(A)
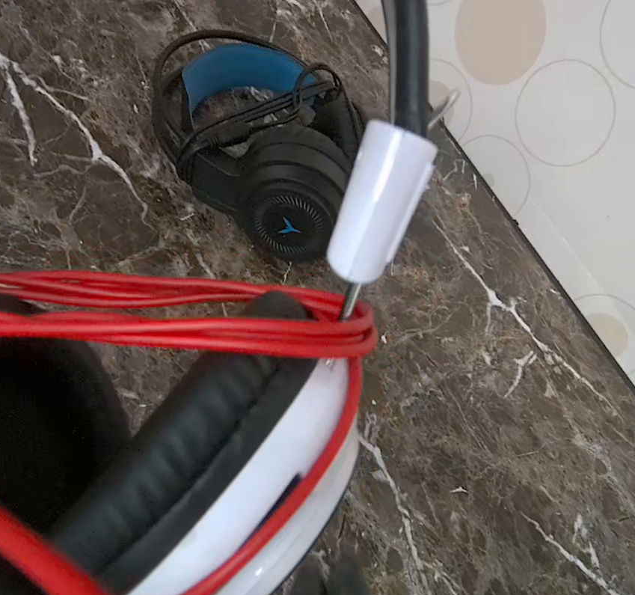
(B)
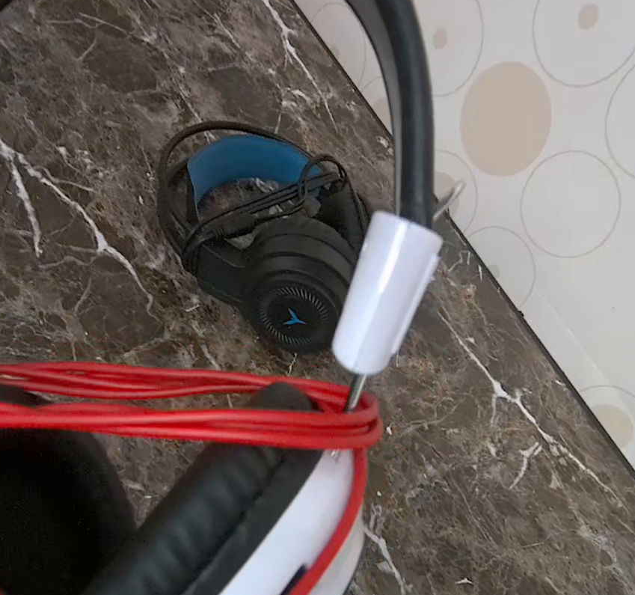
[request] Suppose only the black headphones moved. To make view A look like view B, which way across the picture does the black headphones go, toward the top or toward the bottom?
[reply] toward the bottom
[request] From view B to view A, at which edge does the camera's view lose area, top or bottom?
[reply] top
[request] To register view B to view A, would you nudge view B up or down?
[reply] up
